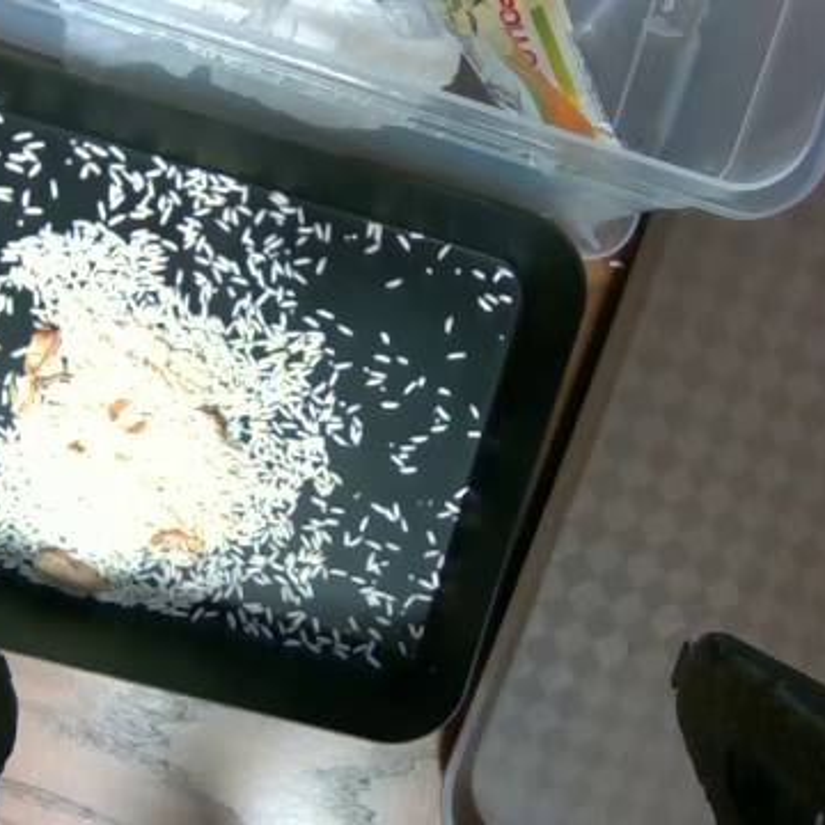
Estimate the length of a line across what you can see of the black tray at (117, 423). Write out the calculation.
Physical size ≈ 19.3 cm
Edges: (59, 658), (194, 116)
Size in pixels = √((194 - 59)² + (658 - 116)²) = 559 px
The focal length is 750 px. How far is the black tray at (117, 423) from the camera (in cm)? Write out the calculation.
Depth = focal length × physical size / size in pixels = 750 × 19.3 / 559 = 25.9 cm
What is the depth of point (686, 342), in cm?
28.9
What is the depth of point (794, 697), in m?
0.071
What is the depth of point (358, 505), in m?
0.290
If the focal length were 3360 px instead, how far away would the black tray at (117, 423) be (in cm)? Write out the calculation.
Depth = focal length × physical size / size in pixels = 3360 × 19.3 / 559 = 116.0 cm
